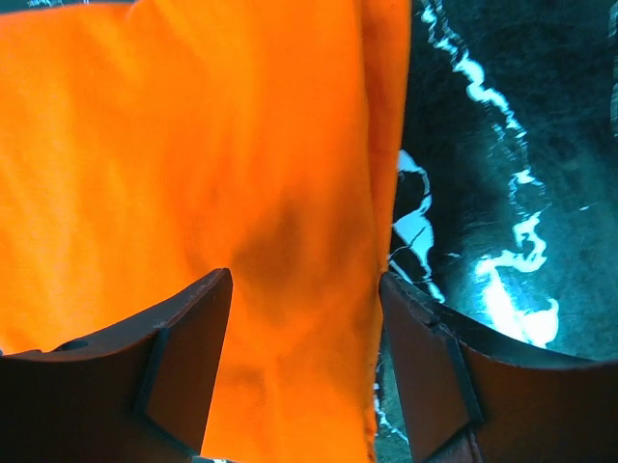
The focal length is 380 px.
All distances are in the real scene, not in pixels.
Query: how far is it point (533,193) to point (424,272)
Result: 0.052 meters
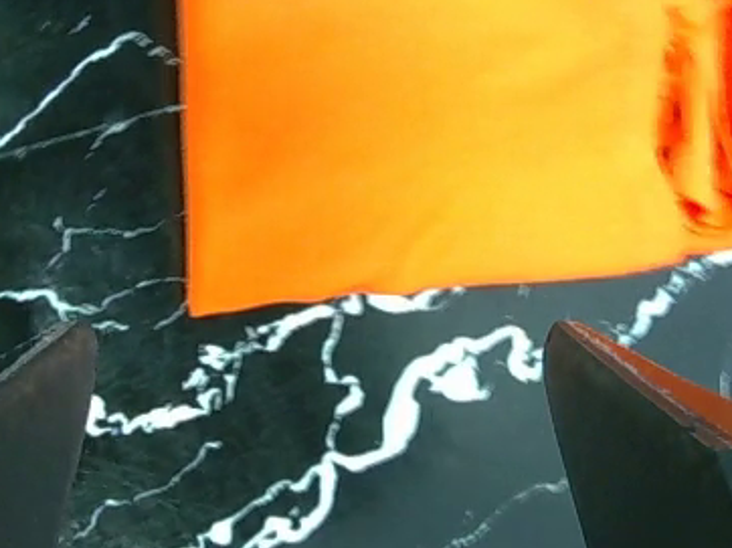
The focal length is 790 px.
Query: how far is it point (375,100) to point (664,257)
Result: 0.126 meters
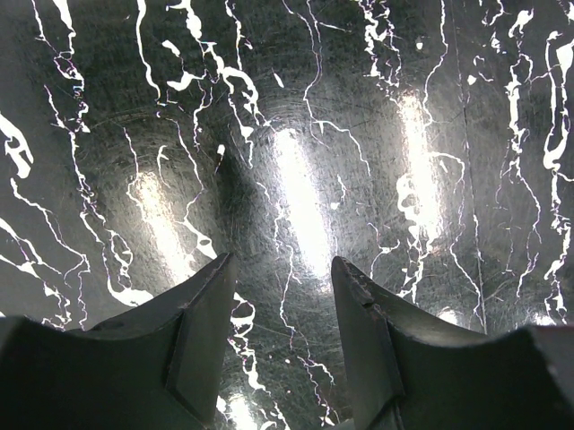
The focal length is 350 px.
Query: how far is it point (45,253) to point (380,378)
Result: 0.237 meters
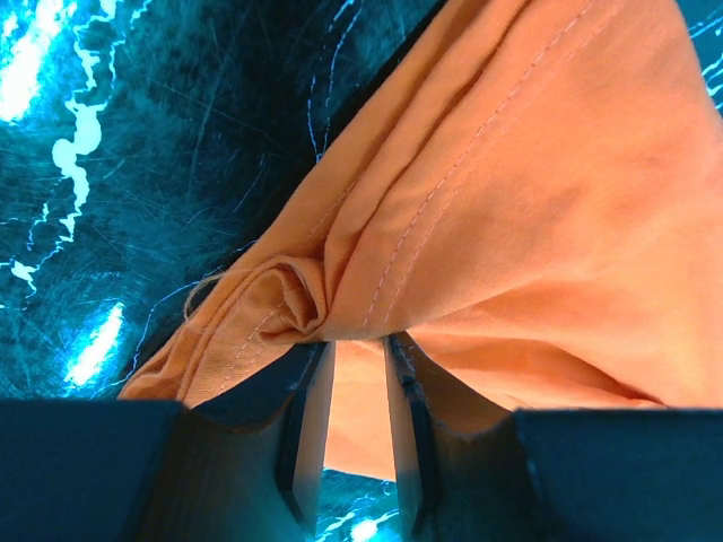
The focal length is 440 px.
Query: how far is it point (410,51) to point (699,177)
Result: 0.095 meters
